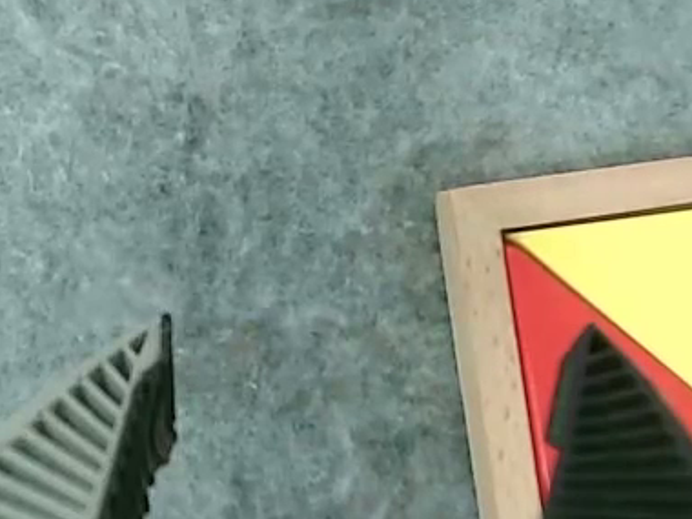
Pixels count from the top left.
[request] What's the camera depth reading for the spot at pixel (314, 290)?
A. 54.9 cm
B. 30.7 cm
C. 17.1 cm
D. 9.6 cm
[reply] C.
[request] Let me know the depth of the spot at pixel (277, 463).
A. 16.8 cm
B. 8.1 cm
C. 35.0 cm
D. 72.7 cm
[reply] A.
[request] Next, the distance between the spot at pixel (550, 88) and the spot at pixel (111, 102).
A. 9.7 cm
B. 4.0 cm
C. 15.2 cm
D. 6.2 cm
[reply] A.
[request] Depth reading at the spot at pixel (550, 88)?
A. 8.9 cm
B. 19.0 cm
C. 2.0 cm
D. 4.2 cm
[reply] B.
[request] Give me the range from the camera to the spot at pixel (111, 102).
A. 30.6 cm
B. 58.5 cm
C. 8.4 cm
D. 16.0 cm
[reply] D.
[request] Taking 40 cm as the threshold, is the spot at pixel (397, 274) beyond it from the camera?
A. No
B. Yes
[reply] A.
